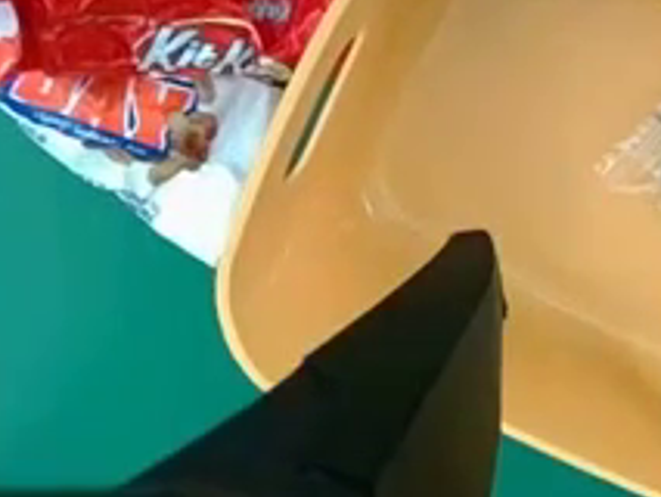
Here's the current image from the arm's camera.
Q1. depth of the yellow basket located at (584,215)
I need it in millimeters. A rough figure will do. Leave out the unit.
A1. 226

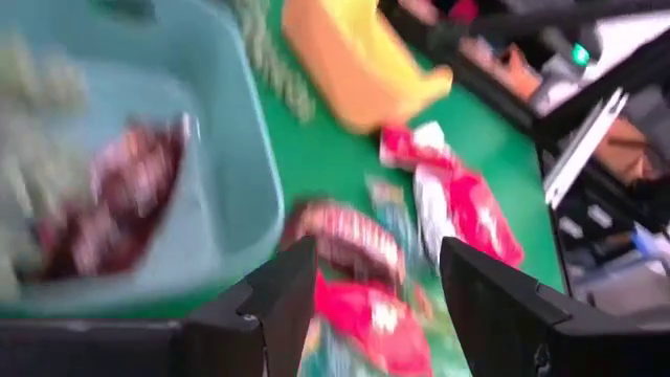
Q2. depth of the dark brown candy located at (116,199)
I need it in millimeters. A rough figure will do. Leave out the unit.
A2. 155

